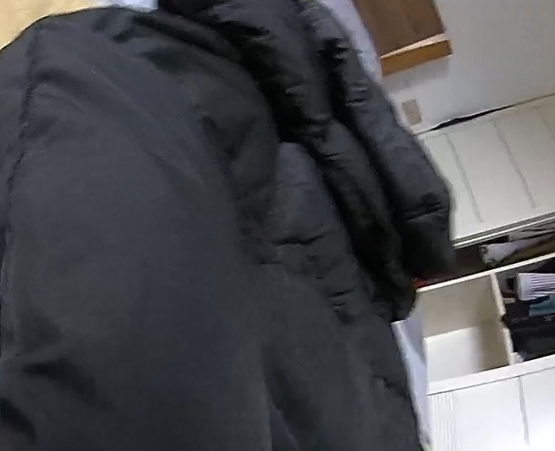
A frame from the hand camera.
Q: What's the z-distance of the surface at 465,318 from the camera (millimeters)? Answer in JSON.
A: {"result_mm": 2195}
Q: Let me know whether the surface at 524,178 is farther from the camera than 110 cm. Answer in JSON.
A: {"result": true}
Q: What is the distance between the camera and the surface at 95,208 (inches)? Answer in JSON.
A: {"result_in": 4.0}
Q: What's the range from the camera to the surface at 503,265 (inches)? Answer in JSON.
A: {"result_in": 76.8}
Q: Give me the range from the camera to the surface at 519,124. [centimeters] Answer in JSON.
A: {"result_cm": 225.3}
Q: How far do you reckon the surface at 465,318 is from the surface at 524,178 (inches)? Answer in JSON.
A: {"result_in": 30.5}
